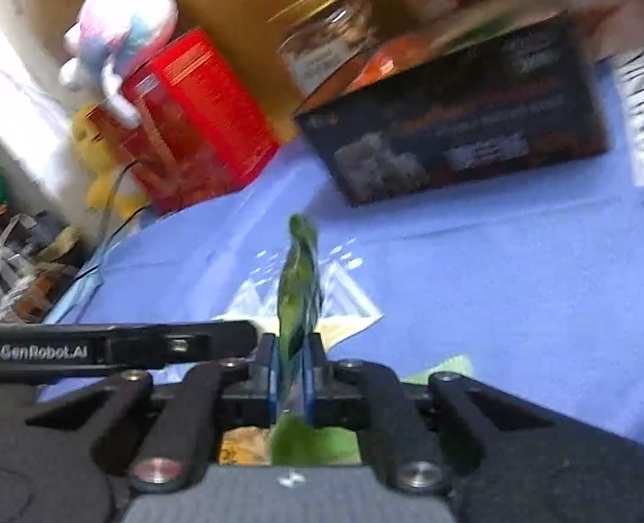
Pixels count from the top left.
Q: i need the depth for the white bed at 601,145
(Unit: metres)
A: No white bed visible.
Q: What's the depth of the red box at 193,118 in this frame? (Unit: metres)
A: 0.452 m.
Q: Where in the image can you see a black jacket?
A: Not in frame.
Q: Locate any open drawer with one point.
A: Not visible.
Q: Checking: how far is the plush toy at 121,16 from the spot at pixel 353,3? (Unit: metres)
A: 0.257 m.
